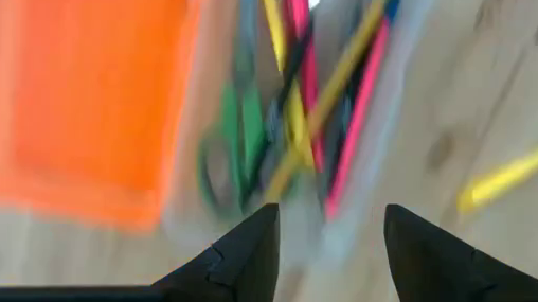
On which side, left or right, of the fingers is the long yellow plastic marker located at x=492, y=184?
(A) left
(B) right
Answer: B
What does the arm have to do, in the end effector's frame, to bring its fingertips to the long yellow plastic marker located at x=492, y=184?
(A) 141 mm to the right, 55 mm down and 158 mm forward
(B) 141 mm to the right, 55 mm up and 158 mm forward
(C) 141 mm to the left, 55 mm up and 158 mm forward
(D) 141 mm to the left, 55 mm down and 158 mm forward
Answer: A
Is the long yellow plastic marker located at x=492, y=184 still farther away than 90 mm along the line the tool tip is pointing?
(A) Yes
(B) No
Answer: A
